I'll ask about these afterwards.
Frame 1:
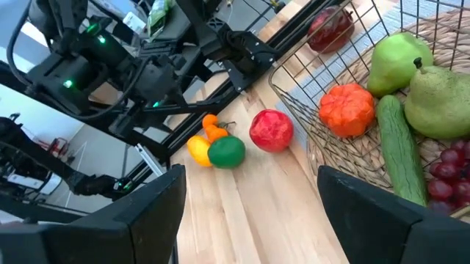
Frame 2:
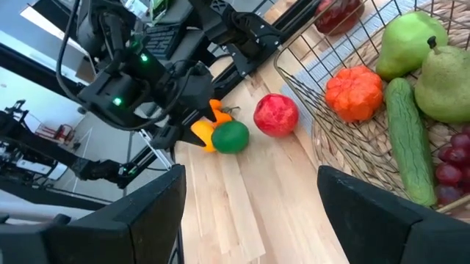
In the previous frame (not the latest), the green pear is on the right.
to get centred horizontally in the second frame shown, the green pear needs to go left.
